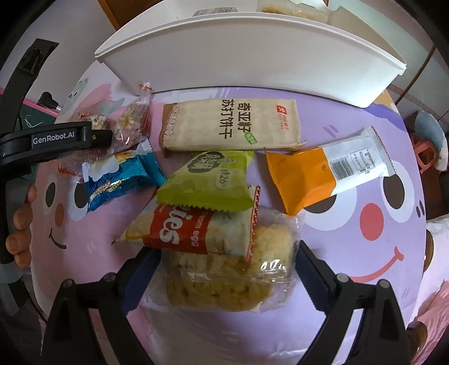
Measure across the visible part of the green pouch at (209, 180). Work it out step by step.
Actual size ≈ 4.1 cm
Endpoints: (167, 180), (246, 180)
Size in pixels = 246 - 167 = 79 px
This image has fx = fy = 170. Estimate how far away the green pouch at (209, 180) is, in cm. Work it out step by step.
Depth = focal length · actual size / size in pixels = 170 · 4.1 / 79 = 8.8 cm
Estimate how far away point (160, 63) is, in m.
0.12
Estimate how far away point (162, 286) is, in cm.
9.3
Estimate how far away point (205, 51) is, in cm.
10.6
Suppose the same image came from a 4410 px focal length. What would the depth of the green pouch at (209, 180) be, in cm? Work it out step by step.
Depth = focal length · actual size / size in pixels = 4410 · 4.1 / 79 = 228.9 cm
